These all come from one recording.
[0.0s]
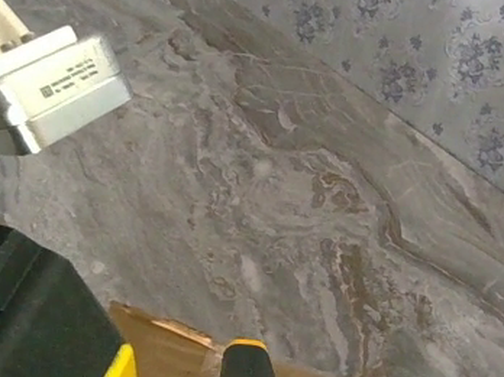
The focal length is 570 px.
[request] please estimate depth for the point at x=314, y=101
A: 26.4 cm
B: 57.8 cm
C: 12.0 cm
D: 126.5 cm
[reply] B
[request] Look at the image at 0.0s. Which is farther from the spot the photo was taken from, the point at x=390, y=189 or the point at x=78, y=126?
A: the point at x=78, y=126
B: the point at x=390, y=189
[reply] B
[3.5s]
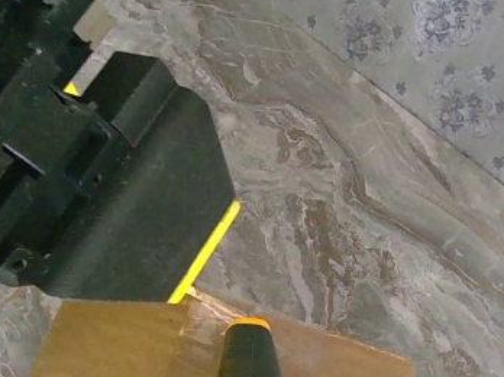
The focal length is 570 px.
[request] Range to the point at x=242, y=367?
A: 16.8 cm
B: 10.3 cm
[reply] B
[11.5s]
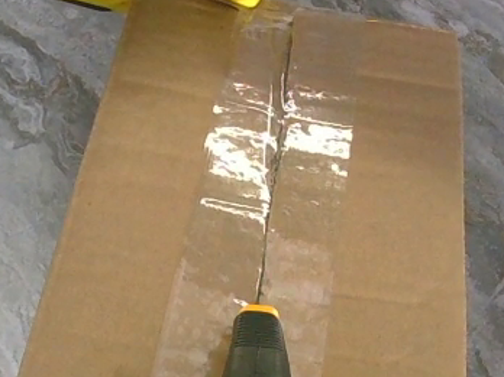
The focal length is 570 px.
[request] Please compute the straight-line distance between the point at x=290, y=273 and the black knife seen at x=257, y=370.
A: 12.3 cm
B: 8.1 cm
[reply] B
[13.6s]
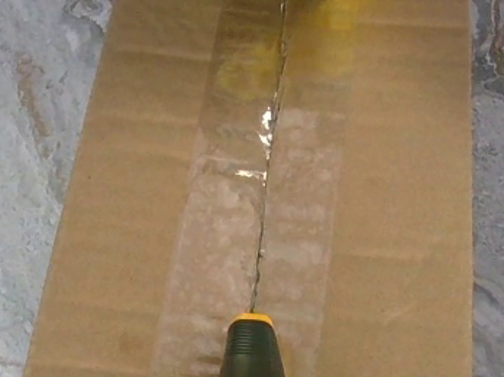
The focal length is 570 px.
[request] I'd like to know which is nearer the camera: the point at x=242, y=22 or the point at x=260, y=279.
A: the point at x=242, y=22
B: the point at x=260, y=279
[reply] B
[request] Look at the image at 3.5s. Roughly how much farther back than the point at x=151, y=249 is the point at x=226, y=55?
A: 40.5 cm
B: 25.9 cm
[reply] A
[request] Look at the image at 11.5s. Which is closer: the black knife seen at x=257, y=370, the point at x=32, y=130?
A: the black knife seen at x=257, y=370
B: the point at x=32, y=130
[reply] A
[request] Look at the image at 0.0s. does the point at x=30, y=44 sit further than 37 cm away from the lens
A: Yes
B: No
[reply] B
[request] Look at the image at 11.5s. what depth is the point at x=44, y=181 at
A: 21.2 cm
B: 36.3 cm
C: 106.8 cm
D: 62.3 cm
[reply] B
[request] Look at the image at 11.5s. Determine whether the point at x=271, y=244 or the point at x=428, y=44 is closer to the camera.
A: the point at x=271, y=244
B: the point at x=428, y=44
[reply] A
